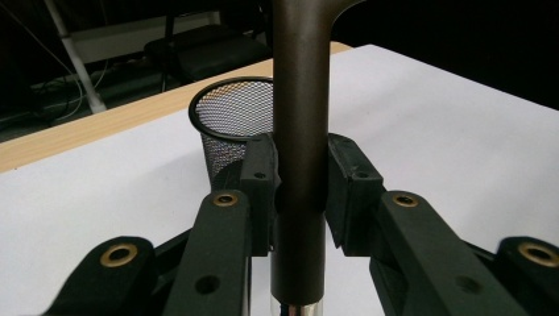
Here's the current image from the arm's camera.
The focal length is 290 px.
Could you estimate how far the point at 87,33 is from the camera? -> 130.5 cm from the camera.
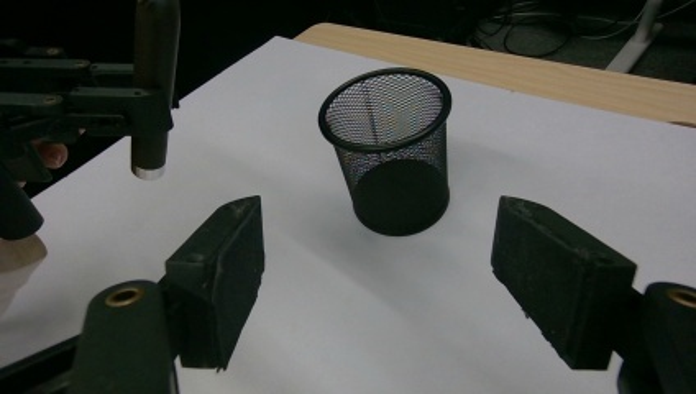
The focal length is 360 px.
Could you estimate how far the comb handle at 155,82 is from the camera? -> 17.2 cm from the camera.
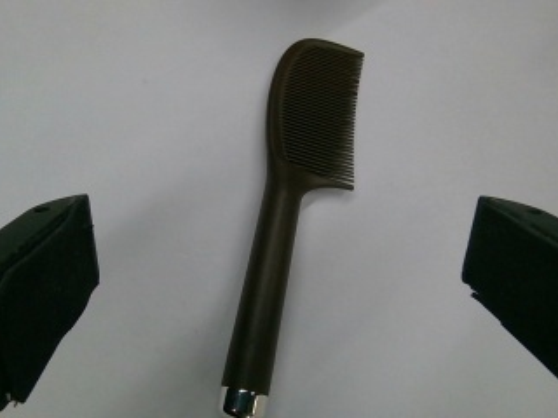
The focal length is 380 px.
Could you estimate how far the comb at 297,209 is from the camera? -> 18.3 cm from the camera.
